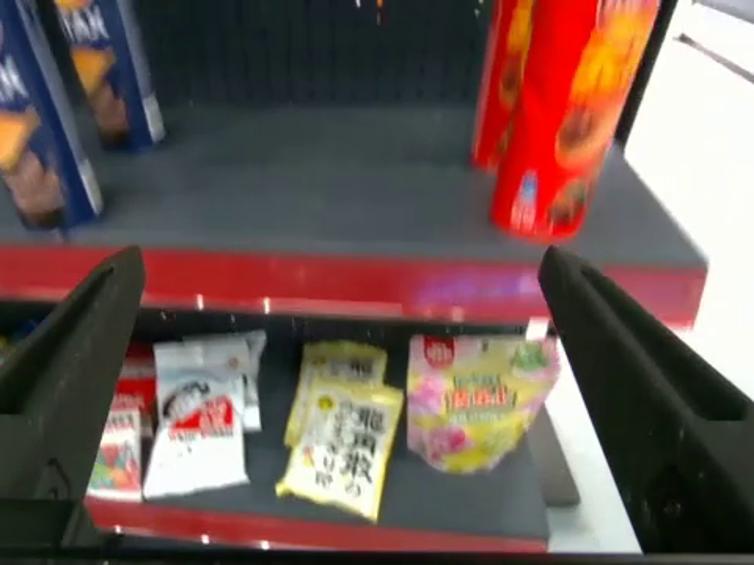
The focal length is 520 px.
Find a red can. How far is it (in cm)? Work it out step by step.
Location: (589, 32)
Edge pixels: (519, 103), (616, 124)
Size in the image = √((616 − 519)² + (124 − 103)²) = 99 px
Actual size ≈ 5.8 cm
Depth = focal length × actual size / size in the image = 520 × 5.8 / 99 = 30.5 cm
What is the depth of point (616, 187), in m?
0.414
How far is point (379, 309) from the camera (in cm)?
36.8
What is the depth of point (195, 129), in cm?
56.5
